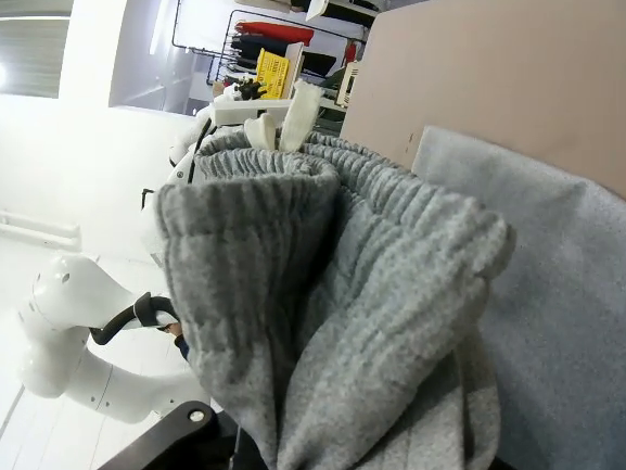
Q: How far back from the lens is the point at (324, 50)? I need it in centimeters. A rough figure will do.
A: Depth: 407 cm.
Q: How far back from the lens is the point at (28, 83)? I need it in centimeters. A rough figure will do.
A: Depth: 359 cm.
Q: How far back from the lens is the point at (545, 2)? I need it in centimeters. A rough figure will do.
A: Depth: 20 cm.
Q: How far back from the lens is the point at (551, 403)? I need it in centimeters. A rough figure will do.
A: Depth: 16 cm.
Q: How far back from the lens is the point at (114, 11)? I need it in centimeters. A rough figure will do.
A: Depth: 318 cm.
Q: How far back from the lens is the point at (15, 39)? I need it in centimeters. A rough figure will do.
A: Depth: 337 cm.
